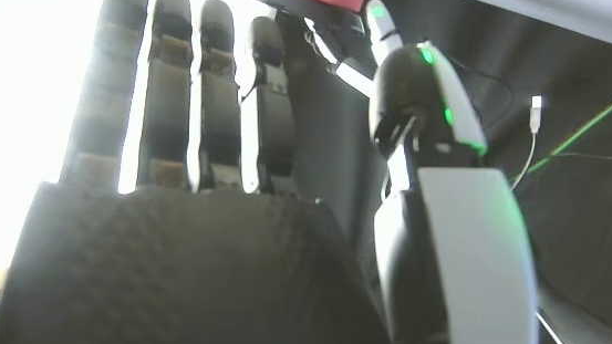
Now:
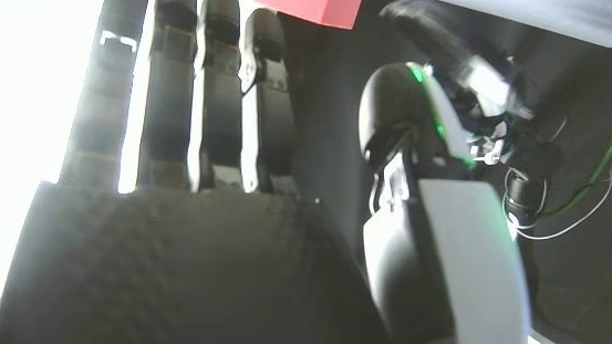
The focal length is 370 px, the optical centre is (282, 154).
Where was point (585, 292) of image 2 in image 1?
[575, 287]
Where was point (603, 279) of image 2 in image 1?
[593, 274]
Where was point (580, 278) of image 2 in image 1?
[570, 272]
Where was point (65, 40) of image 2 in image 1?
[65, 13]
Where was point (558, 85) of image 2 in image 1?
[559, 80]
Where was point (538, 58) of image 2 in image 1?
[541, 52]
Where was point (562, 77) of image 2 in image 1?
[564, 73]
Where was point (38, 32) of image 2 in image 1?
[37, 3]
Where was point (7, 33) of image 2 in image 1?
[5, 3]
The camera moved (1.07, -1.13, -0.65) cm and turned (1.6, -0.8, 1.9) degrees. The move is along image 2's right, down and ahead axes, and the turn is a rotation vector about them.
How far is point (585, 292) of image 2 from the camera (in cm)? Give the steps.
Match in image 1: (575, 287)
Lens distortion: too large to triangulate
Depth by eye ≈ 115.2 cm
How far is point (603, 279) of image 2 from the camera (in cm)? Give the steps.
Match in image 1: (593, 274)
Lens distortion: too large to triangulate
Depth by eye ≈ 112.4 cm
